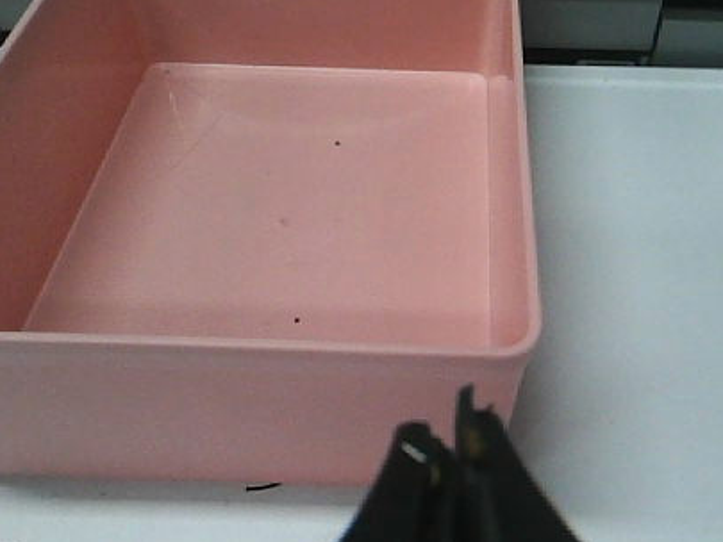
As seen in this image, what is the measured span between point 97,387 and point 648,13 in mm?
416

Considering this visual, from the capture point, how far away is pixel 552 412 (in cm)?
38.9

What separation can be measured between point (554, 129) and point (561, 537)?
468mm

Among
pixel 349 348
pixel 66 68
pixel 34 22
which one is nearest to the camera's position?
pixel 349 348

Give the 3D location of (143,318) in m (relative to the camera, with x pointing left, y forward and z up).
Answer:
(0.104, 0.434, -0.022)

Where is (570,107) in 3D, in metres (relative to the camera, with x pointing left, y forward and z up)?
(-0.131, 0.541, 0.103)

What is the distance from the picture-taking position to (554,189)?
490mm

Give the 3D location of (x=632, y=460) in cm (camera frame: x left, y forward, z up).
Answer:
(-11.6, 37.1, -8.1)

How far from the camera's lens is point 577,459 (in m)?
0.37

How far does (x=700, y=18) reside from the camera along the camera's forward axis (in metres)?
0.55

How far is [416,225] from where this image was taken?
47.1 centimetres

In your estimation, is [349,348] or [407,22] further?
[407,22]

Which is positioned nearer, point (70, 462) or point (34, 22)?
point (70, 462)

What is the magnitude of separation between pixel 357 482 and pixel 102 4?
12.47 inches

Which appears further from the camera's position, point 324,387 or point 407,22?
point 407,22

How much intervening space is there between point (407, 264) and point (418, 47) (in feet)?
0.57

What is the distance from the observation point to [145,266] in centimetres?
45.8

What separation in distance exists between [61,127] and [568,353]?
0.921 ft

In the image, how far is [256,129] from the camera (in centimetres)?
53.2

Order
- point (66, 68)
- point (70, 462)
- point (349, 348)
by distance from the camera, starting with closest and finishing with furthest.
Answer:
point (349, 348) → point (70, 462) → point (66, 68)

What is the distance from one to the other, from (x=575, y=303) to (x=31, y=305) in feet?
0.86

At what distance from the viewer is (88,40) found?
0.49 m

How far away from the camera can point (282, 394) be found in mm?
312
